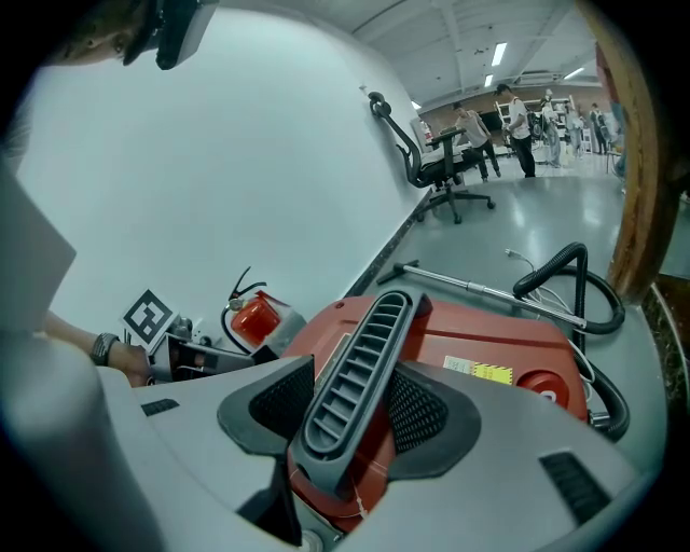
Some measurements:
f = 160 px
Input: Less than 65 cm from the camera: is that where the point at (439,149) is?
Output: No
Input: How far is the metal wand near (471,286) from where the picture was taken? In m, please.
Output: 0.521 m
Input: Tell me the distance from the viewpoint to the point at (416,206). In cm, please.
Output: 149.9 cm
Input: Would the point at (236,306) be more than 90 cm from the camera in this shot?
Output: No
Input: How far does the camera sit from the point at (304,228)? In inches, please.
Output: 25.4 in
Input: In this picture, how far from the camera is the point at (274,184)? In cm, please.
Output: 54.1 cm
